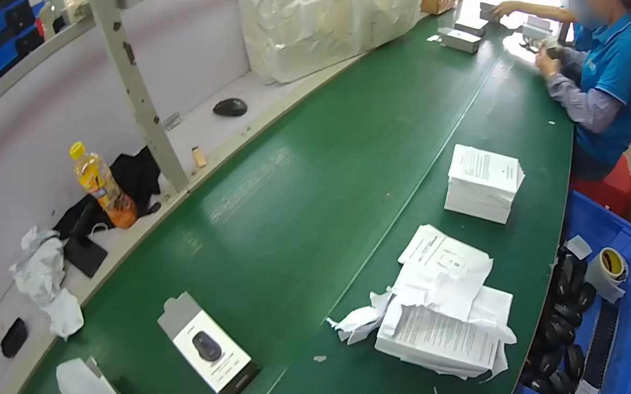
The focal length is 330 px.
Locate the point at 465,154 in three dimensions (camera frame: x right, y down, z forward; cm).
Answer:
(26.8, -7.7, 54.1)

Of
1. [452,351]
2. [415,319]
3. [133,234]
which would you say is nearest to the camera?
[452,351]

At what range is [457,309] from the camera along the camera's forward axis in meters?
0.35

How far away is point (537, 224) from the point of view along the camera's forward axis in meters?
0.52

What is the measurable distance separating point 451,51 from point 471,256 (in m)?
0.89

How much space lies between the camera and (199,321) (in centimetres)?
43.6

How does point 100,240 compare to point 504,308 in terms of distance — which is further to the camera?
point 100,240

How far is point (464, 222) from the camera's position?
1.772ft

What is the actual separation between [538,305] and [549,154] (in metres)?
0.42

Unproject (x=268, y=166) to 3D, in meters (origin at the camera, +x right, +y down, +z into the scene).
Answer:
(-0.101, -0.064, 0.700)

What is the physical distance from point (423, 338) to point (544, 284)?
260 millimetres

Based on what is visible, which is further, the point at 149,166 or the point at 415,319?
the point at 149,166

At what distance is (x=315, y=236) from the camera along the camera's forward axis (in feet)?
1.89

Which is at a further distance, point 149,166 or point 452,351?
point 149,166

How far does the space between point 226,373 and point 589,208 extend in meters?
1.07

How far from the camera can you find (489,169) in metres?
0.51

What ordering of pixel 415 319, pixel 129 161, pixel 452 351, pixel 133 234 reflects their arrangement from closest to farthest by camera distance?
pixel 452 351, pixel 415 319, pixel 133 234, pixel 129 161

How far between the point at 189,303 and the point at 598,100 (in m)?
1.04

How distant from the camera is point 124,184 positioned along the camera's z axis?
25.56 inches

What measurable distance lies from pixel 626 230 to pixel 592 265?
0.636 feet

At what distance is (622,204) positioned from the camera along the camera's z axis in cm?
84.1

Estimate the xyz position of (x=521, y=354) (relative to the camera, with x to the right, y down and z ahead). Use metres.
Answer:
(0.293, 0.235, 0.368)

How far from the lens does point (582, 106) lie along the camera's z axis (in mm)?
653
